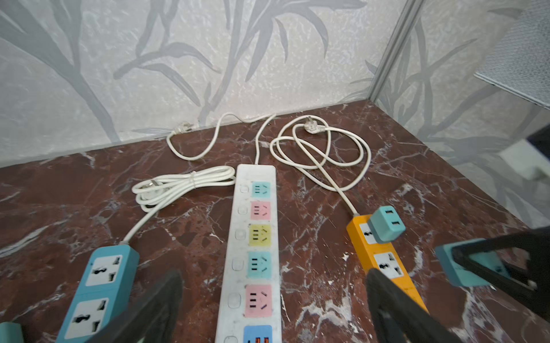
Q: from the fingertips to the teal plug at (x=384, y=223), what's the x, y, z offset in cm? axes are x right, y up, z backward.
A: 17.1, -2.5, -20.2
